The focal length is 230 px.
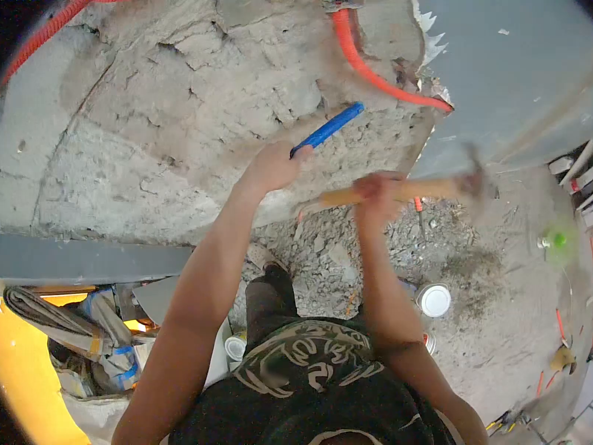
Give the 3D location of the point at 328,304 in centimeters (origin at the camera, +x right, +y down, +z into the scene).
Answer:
(19.3, 51.3, 135.2)

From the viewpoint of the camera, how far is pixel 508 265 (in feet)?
3.43

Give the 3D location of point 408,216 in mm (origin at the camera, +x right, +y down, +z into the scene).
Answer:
(664, -41, 1246)

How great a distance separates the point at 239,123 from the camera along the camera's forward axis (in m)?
0.46

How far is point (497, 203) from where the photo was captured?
3.643ft

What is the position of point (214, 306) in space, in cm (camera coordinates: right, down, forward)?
(-12.1, 11.9, 30.0)

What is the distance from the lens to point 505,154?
97.5 cm

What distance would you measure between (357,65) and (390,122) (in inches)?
12.49

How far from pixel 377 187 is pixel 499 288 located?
1.50 metres

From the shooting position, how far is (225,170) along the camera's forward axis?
672mm

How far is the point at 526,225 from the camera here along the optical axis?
1.04 meters

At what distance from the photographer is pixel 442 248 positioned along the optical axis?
1177 mm

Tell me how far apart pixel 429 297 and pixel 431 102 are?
0.99m

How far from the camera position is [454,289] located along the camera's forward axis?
1.15 metres

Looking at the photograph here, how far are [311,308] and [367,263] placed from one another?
1.13 meters

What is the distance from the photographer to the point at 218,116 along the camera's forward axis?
1.366ft
